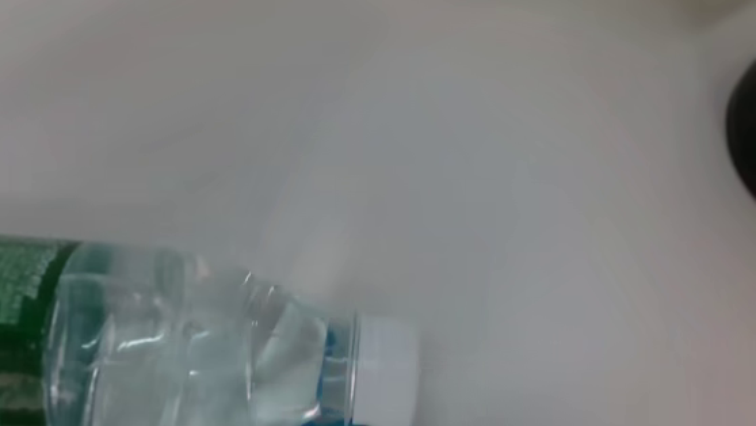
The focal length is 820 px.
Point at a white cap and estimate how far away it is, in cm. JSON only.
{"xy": [386, 361], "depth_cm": 22.5}
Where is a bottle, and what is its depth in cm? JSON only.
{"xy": [83, 347], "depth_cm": 21.1}
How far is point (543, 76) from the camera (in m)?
0.295
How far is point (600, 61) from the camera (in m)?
0.296
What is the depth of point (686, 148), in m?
0.285
